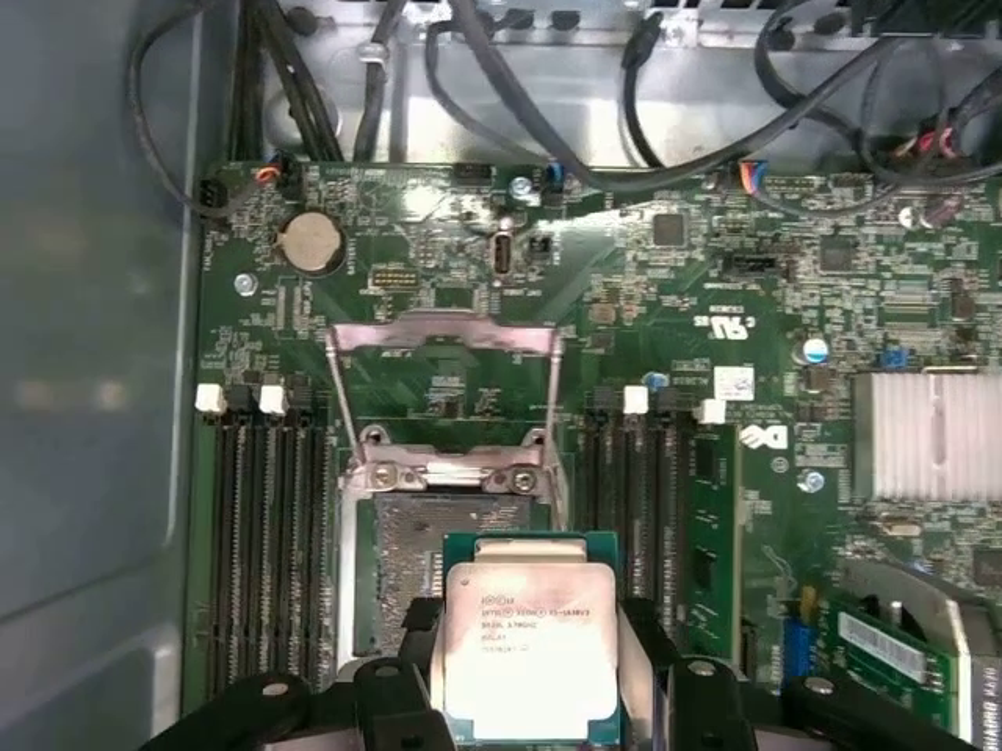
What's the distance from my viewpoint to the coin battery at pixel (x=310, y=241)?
20.9 centimeters
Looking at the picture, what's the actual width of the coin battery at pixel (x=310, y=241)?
2.4 centimeters
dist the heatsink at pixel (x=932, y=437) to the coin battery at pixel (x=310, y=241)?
21.5 centimeters
